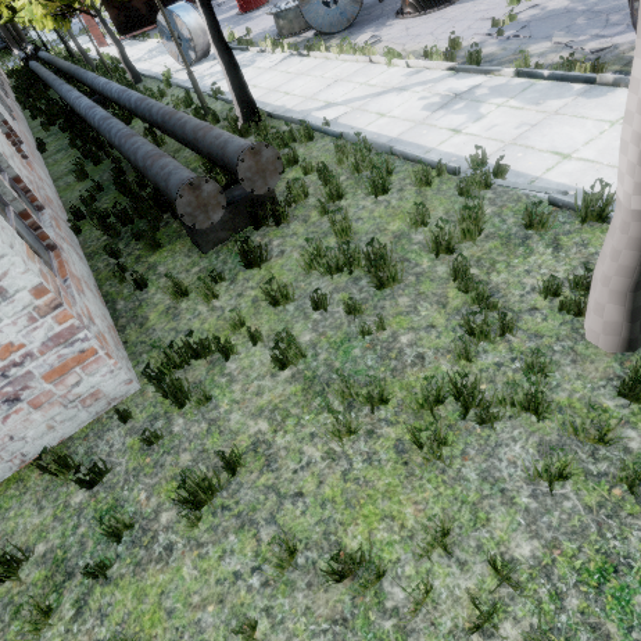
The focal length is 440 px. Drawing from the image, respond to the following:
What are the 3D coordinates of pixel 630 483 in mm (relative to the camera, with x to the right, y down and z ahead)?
(2201, 1161, 3248)

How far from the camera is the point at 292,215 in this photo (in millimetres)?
7398

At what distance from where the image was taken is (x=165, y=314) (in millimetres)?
6462

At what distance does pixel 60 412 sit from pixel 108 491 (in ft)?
3.96

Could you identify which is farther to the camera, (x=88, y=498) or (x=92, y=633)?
(x=88, y=498)

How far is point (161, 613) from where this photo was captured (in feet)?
11.7

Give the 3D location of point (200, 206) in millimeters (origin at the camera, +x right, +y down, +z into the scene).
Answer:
(-1748, -1656, 6367)

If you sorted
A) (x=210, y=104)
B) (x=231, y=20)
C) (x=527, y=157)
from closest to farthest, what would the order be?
(x=527, y=157) → (x=210, y=104) → (x=231, y=20)

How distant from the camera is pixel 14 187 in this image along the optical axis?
24.4ft

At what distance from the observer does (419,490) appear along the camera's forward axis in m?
3.70

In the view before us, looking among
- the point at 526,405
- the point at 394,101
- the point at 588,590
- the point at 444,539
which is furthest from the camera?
the point at 394,101

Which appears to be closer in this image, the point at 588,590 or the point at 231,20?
the point at 588,590

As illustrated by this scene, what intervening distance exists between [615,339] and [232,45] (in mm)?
18956

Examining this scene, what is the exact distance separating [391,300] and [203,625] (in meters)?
3.69

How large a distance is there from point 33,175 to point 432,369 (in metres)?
9.55

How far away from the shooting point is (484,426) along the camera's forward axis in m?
3.94

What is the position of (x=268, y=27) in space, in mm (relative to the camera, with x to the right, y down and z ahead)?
(-2266, -12578, 18997)

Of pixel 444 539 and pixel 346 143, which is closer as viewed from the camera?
pixel 444 539

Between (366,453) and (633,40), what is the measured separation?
29.9 feet

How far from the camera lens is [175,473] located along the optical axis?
4.47 m

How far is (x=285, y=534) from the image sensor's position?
348cm

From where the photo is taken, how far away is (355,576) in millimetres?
3382

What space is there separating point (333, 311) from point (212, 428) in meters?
1.98
